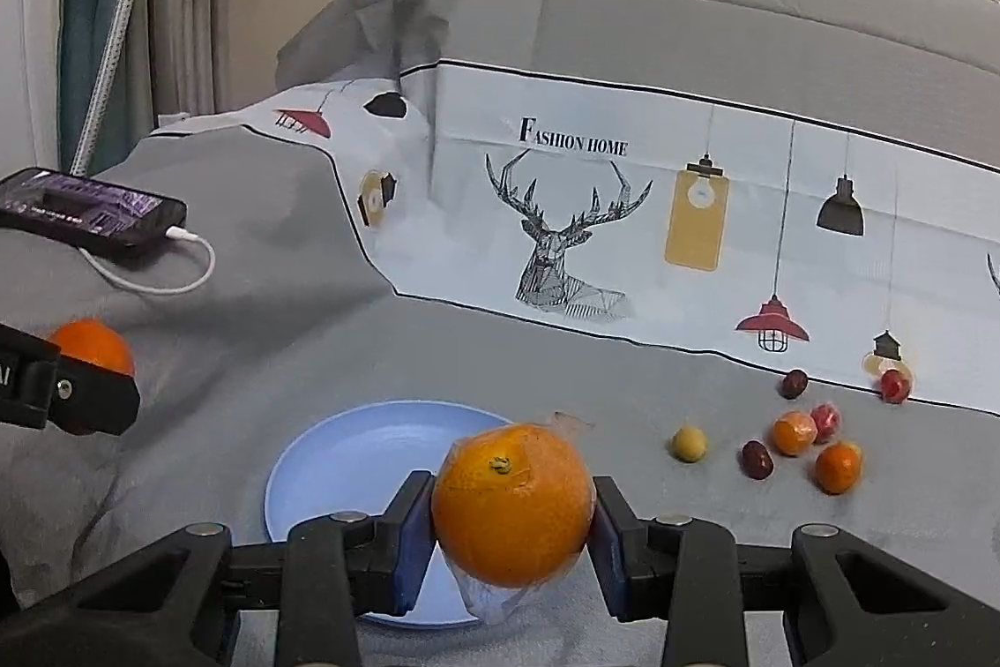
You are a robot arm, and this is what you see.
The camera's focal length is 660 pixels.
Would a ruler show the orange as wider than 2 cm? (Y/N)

Y

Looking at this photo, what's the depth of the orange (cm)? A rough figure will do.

12 cm

